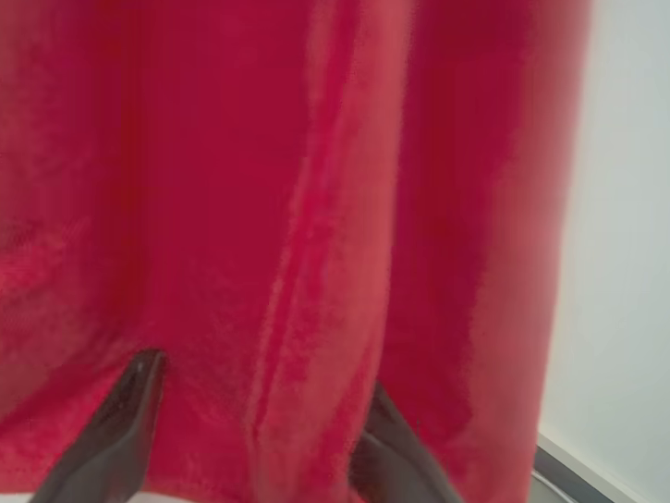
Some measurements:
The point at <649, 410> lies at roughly 46.9 cm from the camera.
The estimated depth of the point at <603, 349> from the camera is 47.9 cm.
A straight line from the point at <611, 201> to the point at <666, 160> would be 4.7 cm long.
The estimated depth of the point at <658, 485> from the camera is 46.4 cm.
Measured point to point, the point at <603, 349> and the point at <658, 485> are 14.0 cm apart.
